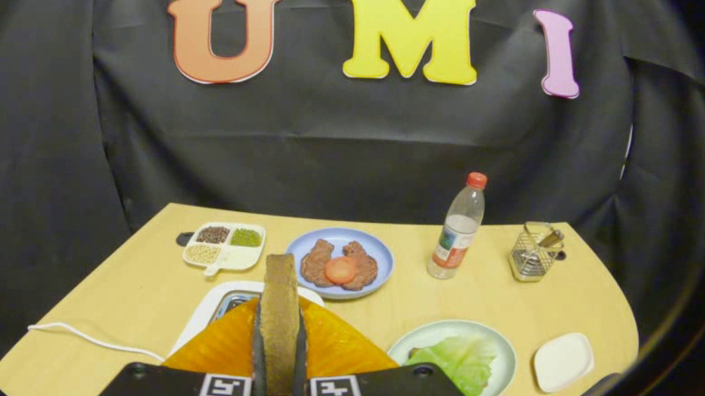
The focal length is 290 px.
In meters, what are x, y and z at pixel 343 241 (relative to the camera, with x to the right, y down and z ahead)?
(-0.016, 0.103, 0.602)

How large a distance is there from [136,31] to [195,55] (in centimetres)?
22.7

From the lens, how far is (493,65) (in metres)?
0.653

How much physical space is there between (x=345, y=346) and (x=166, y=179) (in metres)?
0.847

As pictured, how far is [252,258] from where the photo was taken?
50.9 centimetres

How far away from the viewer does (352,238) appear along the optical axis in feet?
1.995

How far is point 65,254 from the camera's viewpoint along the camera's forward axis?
49.6 cm

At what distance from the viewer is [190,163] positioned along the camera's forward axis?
70.2 cm

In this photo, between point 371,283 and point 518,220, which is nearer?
point 371,283

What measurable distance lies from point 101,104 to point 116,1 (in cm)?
38.8

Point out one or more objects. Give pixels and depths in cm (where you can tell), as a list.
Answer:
- small white dish [563,362]
- tomato slice [340,272]: 49.5 cm
- toaster [210,305]: 23.4 cm
- pale green plate [501,347]
- wire holder [535,252]
- red cap [477,180]: 44.4 cm

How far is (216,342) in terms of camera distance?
88 mm

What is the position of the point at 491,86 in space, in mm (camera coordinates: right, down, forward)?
(402, -329, 681)

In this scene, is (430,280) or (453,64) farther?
(453,64)

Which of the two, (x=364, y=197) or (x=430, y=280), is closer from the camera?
(x=430, y=280)

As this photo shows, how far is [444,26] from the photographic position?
0.608m

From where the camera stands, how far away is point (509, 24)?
0.588 meters

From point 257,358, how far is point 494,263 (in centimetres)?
62.5
